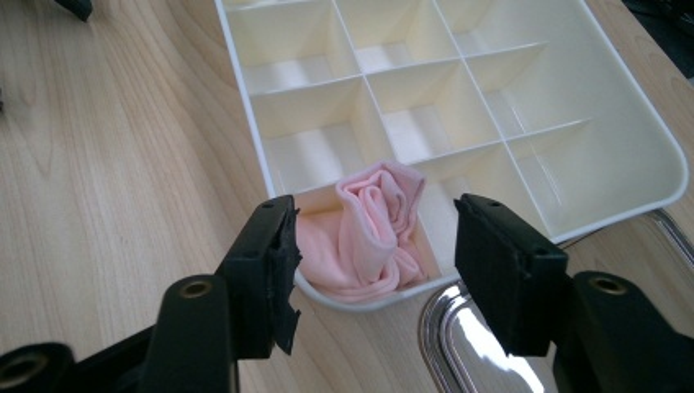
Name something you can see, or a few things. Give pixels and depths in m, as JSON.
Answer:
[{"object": "shiny metal tray", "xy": [459, 344], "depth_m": 0.203}, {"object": "white divided box", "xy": [647, 176], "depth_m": 0.188}, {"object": "rolled pink cloth", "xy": [369, 238], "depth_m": 0.157}]

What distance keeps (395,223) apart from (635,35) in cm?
31.3

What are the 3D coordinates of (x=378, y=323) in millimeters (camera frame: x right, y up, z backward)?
(19, -73, -203)

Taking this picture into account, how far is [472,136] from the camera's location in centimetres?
22.4

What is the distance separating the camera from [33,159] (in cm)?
20.5

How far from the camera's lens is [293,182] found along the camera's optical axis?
0.728 feet

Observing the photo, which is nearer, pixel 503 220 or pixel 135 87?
pixel 503 220

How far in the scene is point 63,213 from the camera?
0.649 feet

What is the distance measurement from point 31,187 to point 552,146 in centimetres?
32.1

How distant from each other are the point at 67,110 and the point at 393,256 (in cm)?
21.6

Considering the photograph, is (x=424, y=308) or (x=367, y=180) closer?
(x=367, y=180)

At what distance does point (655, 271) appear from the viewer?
238 millimetres

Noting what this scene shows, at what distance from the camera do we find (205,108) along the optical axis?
0.23m

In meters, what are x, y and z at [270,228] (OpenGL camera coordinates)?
(-0.017, -0.007, -0.082)

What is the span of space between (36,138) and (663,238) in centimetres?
41.2

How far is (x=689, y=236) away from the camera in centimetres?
25.2

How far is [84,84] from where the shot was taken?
0.23m

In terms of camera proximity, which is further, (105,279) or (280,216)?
(105,279)
